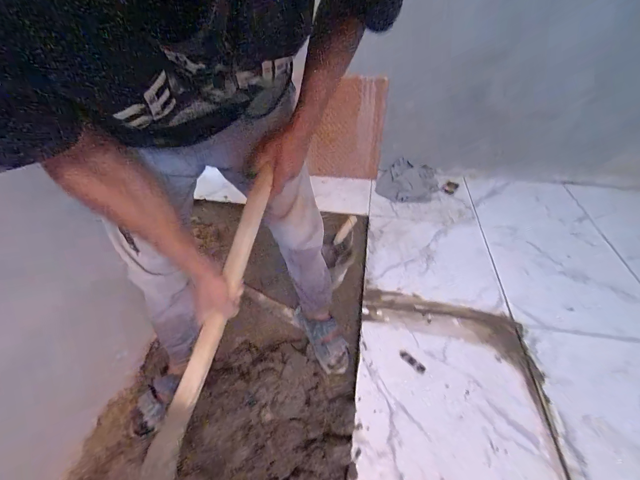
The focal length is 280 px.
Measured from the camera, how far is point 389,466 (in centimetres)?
67.5

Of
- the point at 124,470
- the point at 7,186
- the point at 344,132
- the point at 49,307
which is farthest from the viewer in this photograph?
the point at 344,132

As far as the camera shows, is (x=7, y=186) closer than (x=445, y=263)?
Yes

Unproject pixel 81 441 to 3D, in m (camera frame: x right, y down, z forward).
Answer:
(-0.563, 0.475, 0.665)

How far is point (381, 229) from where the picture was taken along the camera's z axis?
1307 mm

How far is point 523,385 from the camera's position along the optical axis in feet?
2.595

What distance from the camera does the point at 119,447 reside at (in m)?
0.695

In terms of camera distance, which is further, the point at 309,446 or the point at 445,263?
the point at 445,263

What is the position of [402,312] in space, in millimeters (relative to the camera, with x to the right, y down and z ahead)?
(288, 251, 981)

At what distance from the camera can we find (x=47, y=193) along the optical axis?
0.566m

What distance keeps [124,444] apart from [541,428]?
105.2cm

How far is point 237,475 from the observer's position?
646mm

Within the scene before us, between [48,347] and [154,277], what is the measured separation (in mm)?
281

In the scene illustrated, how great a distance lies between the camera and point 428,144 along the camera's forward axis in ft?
5.233

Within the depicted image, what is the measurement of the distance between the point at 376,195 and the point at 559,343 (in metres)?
0.922

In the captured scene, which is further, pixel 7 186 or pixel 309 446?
pixel 309 446

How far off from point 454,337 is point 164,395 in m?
0.872

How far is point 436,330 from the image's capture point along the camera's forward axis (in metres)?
0.919

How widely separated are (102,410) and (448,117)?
1.978 meters

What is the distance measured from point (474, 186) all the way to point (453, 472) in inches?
55.33

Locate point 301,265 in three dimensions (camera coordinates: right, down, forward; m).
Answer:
(-0.054, 0.074, 0.825)

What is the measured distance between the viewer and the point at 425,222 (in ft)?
4.402

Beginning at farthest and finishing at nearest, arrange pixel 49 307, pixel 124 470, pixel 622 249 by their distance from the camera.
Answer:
pixel 622 249 > pixel 124 470 > pixel 49 307
